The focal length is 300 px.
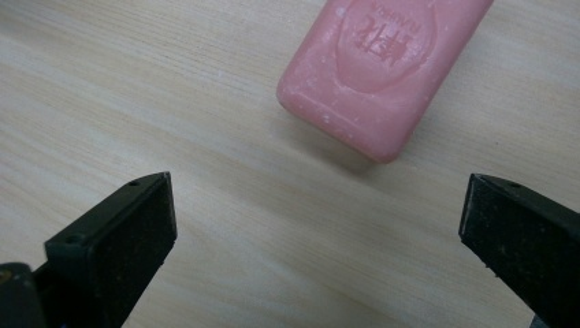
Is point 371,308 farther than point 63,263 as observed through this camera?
Yes

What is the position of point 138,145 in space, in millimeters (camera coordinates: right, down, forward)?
(-76, -9, 150)

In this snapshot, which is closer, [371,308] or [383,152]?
[383,152]

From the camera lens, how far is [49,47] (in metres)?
0.157

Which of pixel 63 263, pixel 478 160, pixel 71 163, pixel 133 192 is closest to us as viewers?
pixel 63 263

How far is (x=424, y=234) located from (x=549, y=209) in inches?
2.72

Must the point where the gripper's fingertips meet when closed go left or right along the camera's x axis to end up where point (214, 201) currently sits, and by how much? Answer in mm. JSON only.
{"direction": "left", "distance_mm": 46}

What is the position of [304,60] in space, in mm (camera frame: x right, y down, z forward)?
(5, -38, 109)

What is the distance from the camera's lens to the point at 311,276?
13.9cm

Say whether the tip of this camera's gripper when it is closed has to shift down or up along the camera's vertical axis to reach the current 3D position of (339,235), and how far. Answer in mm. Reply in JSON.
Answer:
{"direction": "down", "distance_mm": 27}

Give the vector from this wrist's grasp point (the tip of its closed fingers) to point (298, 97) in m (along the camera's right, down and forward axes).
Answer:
(-0.005, -0.031, -0.003)

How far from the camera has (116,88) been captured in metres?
0.152

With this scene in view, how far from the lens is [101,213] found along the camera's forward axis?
0.066 m

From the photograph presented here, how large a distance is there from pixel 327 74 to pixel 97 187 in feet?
0.427

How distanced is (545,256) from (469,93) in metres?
0.086

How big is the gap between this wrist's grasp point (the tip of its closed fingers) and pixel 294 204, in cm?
3.1

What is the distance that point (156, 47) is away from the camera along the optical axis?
0.490 ft

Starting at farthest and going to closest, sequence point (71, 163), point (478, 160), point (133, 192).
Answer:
point (71, 163) > point (478, 160) > point (133, 192)

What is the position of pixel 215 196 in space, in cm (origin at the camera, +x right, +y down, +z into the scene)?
(-3.6, 1.6, 14.5)

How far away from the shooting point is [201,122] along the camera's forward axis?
0.146 m

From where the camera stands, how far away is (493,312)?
12.8cm

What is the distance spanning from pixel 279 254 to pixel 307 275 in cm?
1.6

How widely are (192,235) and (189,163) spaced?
3.6 centimetres

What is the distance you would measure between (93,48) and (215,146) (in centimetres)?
8.5

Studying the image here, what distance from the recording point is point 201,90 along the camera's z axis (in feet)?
0.479

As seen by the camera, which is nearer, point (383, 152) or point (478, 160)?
point (383, 152)

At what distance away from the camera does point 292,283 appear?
0.140m
